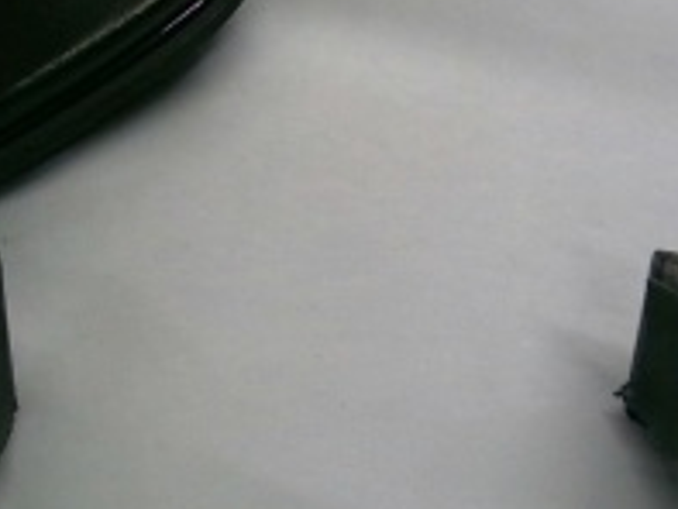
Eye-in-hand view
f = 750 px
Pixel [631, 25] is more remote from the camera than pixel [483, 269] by 32 mm.
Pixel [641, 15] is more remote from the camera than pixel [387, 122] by 20 mm.
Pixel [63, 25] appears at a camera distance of 114 mm.
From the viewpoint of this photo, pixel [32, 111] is 110 mm away.
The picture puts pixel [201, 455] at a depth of 101 mm.
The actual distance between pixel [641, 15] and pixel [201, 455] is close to 121 mm.
